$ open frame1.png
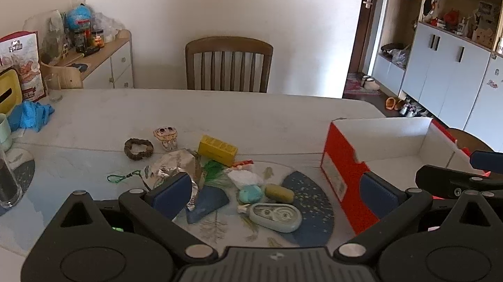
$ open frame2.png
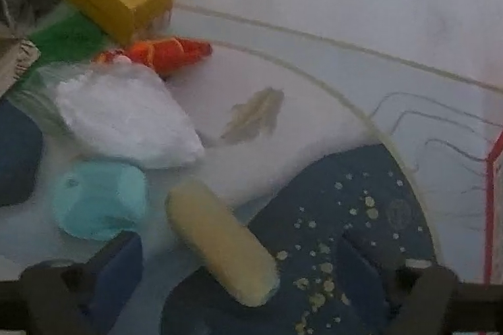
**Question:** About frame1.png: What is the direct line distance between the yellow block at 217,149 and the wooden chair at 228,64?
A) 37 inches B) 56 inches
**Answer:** A) 37 inches

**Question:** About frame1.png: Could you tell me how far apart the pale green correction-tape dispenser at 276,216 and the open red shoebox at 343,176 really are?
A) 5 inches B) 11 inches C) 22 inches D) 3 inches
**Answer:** A) 5 inches

